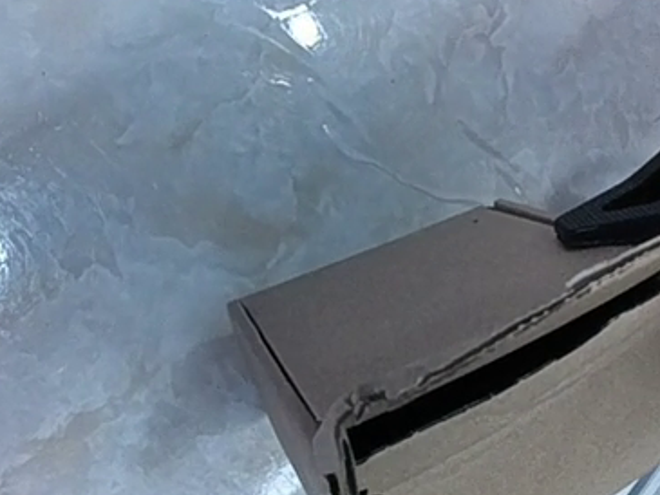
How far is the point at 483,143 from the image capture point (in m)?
0.306

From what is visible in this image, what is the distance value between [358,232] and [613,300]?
0.483ft

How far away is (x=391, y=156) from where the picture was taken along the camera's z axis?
28.6cm

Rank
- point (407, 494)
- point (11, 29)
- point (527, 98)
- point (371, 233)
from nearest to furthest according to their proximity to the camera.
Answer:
point (407, 494)
point (11, 29)
point (371, 233)
point (527, 98)

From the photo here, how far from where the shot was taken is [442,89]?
0.300 meters

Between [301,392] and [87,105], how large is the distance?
157mm

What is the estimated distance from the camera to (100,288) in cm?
23.5

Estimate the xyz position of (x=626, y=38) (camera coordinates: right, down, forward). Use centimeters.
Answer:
(18.7, -13.0, 35.8)

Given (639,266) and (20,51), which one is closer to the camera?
(639,266)

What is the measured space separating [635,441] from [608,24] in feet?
0.962

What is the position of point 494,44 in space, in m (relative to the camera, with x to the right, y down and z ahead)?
(0.086, -0.106, 0.316)

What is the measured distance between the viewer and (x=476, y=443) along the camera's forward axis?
130mm

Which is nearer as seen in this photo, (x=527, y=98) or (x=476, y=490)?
(x=476, y=490)

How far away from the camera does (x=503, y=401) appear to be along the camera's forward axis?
0.130 meters

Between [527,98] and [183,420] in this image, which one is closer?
[183,420]

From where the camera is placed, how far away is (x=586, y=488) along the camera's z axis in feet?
0.479

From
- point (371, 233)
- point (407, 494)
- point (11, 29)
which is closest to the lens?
point (407, 494)

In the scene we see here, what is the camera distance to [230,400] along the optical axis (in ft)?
0.817

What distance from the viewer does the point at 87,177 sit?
23.7 cm

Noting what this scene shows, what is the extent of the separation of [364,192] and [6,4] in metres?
0.176

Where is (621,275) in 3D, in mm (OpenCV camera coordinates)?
(68, 7, 140)

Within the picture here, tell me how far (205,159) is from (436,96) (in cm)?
11.7

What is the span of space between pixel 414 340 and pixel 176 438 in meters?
0.131
